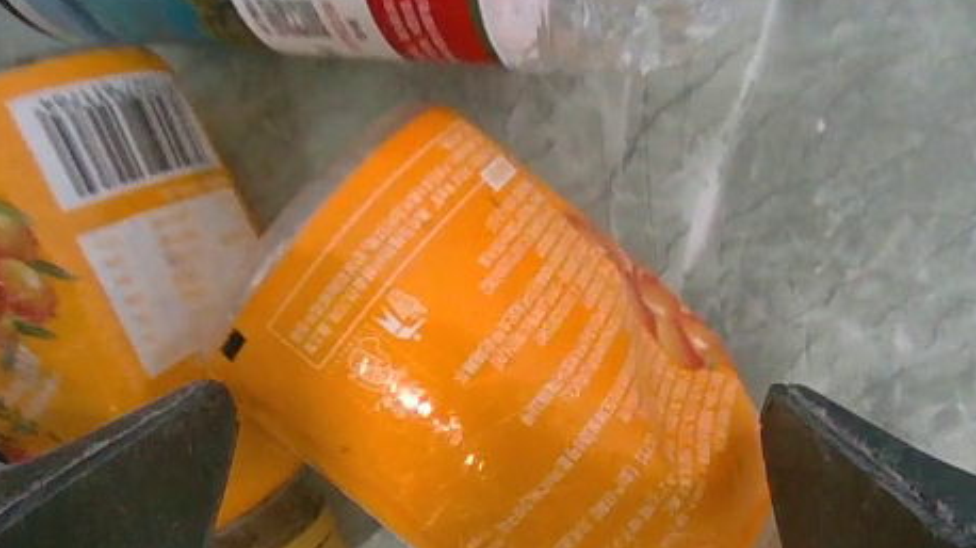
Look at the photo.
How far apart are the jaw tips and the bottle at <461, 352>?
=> 0.020 m
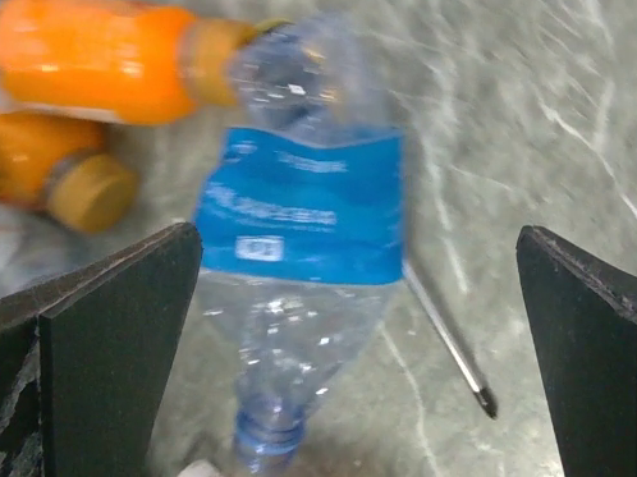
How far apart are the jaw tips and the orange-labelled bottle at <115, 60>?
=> 0.155 m
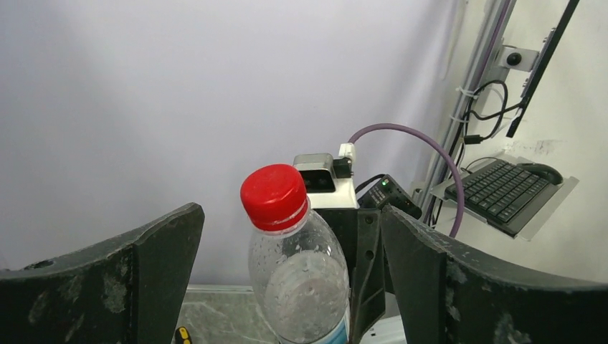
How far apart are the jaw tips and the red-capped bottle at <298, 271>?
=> 0.037 m
